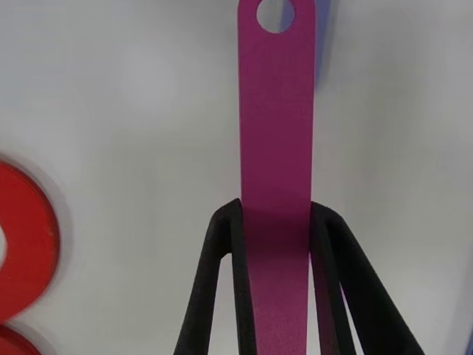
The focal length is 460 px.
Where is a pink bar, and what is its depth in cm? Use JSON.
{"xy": [277, 162], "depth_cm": 11.6}
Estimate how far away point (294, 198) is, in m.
0.12
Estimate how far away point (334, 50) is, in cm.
18.7
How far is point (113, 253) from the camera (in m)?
0.20
